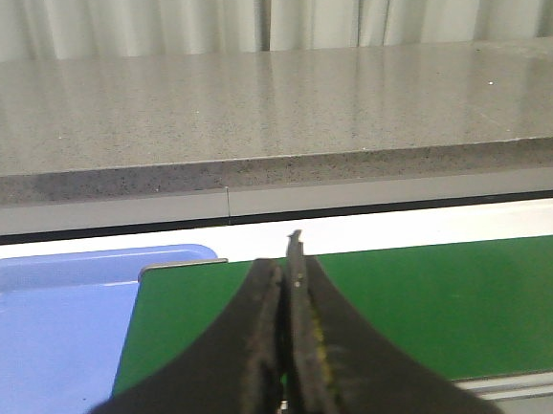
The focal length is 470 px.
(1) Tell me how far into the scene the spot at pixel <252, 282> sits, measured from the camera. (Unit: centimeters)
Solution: 10.3 centimeters
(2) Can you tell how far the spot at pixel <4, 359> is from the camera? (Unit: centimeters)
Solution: 43.7 centimeters
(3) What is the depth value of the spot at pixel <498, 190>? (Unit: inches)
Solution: 25.8 inches
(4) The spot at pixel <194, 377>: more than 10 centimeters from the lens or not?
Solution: Nope
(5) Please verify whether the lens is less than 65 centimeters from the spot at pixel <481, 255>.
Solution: Yep
